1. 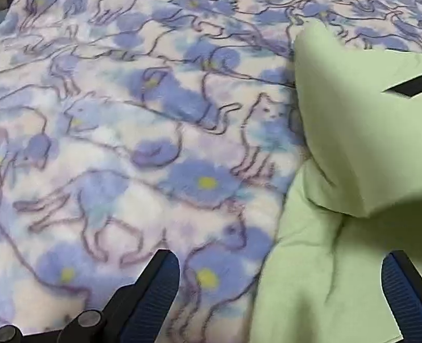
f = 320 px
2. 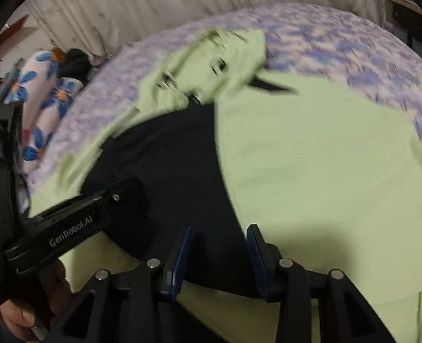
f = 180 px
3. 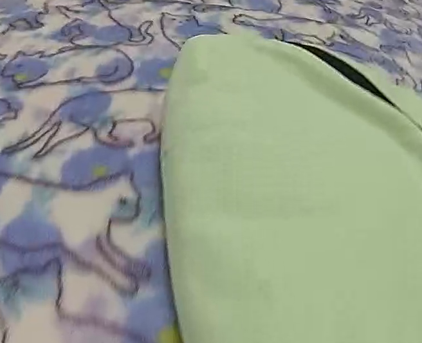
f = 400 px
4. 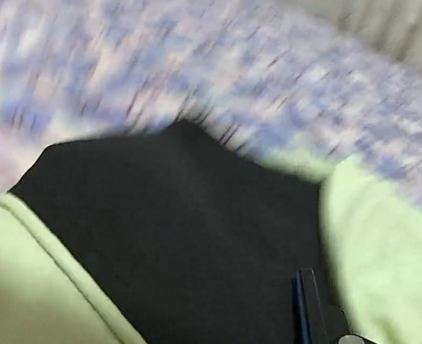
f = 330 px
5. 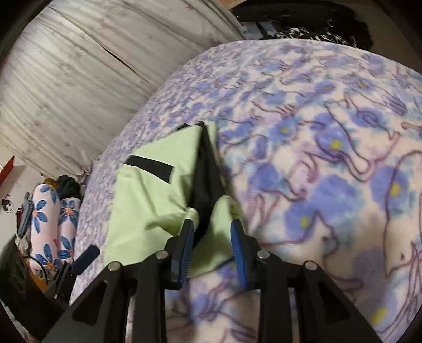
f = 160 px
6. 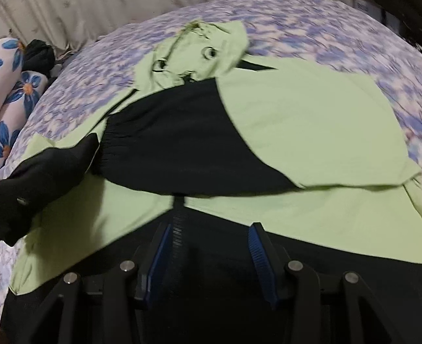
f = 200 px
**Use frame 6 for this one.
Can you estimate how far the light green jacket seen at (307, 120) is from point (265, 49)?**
222 millimetres

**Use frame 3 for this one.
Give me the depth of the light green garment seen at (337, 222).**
155 millimetres

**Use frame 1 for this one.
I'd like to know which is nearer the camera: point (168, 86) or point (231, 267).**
Point (231, 267)

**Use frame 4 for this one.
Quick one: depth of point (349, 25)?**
1112 millimetres

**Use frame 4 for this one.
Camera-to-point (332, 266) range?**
191 millimetres

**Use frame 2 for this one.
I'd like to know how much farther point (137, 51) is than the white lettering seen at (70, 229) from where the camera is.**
579 millimetres

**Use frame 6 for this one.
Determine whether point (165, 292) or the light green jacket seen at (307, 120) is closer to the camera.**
Point (165, 292)

